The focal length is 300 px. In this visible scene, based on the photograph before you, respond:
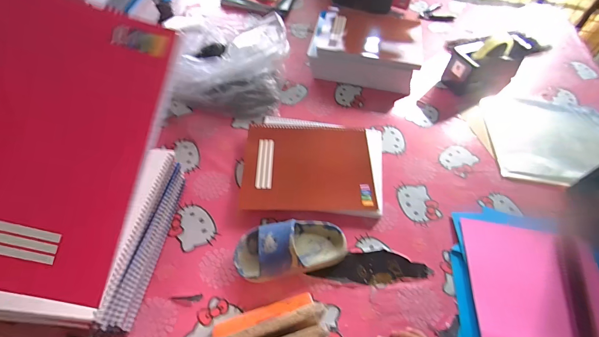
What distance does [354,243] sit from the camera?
51.3 centimetres

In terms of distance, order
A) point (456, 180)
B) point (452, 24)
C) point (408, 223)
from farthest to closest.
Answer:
point (452, 24) > point (456, 180) > point (408, 223)

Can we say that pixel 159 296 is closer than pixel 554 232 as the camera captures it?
Yes

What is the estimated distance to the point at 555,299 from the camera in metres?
0.467

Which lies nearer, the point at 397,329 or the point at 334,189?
the point at 397,329

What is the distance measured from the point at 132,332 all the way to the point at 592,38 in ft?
8.919

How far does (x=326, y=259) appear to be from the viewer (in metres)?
0.479

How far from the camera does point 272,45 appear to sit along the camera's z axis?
621 millimetres

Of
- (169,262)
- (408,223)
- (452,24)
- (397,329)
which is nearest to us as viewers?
(397,329)

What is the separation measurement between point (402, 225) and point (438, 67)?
0.516 m

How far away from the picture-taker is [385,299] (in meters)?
0.462

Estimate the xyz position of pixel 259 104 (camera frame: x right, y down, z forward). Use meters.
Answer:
(-0.089, -0.145, 0.676)

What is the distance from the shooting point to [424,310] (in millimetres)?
454

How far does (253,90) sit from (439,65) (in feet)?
1.743

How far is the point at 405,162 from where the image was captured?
61.7 cm

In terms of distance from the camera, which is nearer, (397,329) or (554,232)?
(397,329)

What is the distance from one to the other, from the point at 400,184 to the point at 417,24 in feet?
1.624

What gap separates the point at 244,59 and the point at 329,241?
396 millimetres

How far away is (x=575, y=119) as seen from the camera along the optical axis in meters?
0.734

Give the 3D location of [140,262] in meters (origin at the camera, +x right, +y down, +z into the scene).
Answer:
(-0.227, 0.135, 0.438)

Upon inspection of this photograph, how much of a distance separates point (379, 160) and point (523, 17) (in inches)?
34.90

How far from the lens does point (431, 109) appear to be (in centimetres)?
70.7

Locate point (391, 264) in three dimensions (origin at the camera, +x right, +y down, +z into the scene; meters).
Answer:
(0.155, 0.160, 0.492)
